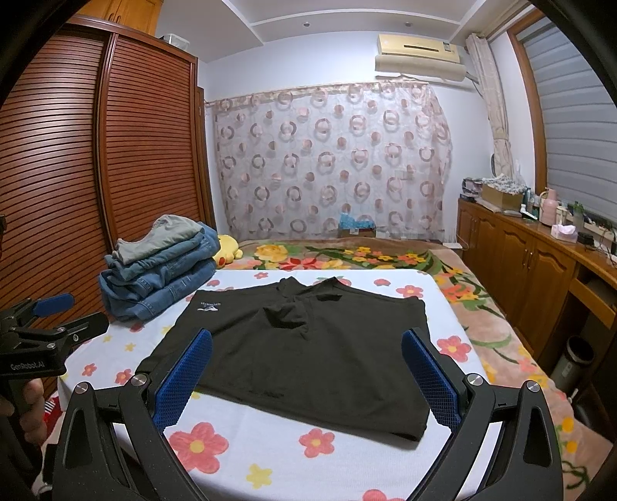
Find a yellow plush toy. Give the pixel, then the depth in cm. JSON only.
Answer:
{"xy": [228, 251], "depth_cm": 125.9}

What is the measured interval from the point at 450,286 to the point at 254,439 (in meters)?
0.81

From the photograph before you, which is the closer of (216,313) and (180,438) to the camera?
(180,438)

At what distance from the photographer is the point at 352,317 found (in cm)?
36.2

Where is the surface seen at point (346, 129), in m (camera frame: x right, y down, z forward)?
(0.376, -1.171, 1.830)

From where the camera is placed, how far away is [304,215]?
7.127 feet

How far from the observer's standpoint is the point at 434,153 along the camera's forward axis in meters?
1.73

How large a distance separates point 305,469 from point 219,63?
2.94 meters

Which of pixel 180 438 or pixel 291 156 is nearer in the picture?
pixel 180 438

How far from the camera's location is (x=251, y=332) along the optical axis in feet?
1.12

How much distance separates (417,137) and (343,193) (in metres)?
0.85

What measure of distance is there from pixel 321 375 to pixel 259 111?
2.29 m

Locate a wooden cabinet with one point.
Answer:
(540, 262)

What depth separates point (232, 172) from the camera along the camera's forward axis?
216.0cm

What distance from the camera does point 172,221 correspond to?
518 mm

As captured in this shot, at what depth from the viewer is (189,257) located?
0.51 m

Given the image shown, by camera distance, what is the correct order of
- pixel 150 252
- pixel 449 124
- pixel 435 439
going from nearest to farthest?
1. pixel 435 439
2. pixel 150 252
3. pixel 449 124

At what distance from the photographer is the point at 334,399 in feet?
0.75

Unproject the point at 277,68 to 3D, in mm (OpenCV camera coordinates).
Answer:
(-234, -1847, 1720)
